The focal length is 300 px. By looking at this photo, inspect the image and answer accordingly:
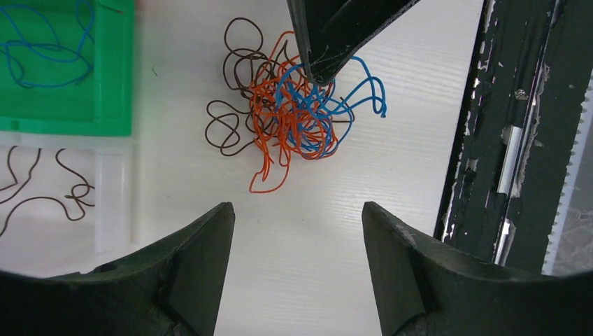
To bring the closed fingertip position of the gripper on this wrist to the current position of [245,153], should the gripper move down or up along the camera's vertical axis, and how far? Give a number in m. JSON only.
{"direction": "up", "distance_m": 0.034}

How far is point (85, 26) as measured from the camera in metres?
0.283

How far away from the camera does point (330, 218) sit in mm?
316

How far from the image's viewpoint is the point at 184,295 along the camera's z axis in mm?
85

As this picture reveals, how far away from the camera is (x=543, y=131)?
305 mm

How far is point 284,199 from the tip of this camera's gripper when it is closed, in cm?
16.4

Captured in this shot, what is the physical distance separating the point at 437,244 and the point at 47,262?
38.9 centimetres

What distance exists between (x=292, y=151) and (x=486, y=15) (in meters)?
0.232

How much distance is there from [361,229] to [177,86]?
0.773 ft

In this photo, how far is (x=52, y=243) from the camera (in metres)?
0.311

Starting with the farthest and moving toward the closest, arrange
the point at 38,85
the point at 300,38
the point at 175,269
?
the point at 38,85
the point at 300,38
the point at 175,269

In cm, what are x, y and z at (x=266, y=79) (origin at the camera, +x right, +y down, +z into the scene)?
(-3.4, -8.7, 29.5)

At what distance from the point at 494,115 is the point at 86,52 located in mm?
407

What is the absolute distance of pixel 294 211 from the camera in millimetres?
314

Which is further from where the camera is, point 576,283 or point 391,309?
point 391,309

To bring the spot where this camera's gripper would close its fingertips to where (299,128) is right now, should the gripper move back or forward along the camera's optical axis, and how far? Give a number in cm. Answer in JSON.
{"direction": "forward", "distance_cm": 14.5}

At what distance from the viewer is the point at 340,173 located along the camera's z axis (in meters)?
0.310

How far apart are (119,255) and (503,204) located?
0.389 meters

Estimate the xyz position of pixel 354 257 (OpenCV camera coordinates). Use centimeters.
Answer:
(5.7, 9.4, 32.2)

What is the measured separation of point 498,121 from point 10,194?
1.643 feet

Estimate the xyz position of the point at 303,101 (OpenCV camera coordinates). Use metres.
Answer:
(0.002, -0.063, 0.282)

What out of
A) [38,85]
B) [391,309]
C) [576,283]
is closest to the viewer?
[576,283]

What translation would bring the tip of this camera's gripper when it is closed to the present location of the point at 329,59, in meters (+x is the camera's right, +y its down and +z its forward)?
(0.016, -0.075, 0.008)

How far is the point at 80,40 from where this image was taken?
0.285 metres

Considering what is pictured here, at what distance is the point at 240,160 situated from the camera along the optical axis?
0.306 meters

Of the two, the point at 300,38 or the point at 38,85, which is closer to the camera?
the point at 300,38

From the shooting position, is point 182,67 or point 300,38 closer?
point 300,38
